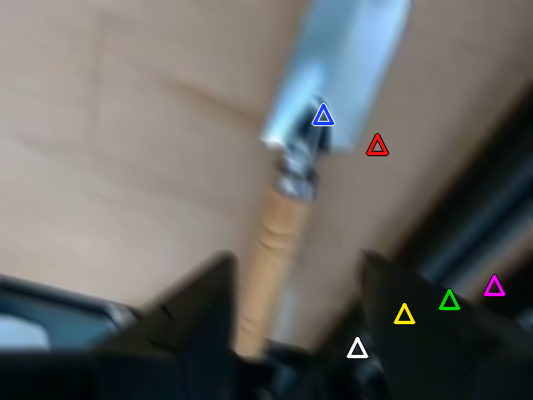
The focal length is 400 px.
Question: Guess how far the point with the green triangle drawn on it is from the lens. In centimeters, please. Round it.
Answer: 8

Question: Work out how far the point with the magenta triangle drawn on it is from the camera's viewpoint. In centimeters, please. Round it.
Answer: 19

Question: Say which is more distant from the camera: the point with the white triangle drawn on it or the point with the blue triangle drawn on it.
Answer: point with the white triangle drawn on it

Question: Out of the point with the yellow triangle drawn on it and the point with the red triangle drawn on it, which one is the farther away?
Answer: point with the red triangle drawn on it

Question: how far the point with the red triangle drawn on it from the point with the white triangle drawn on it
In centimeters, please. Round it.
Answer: 11

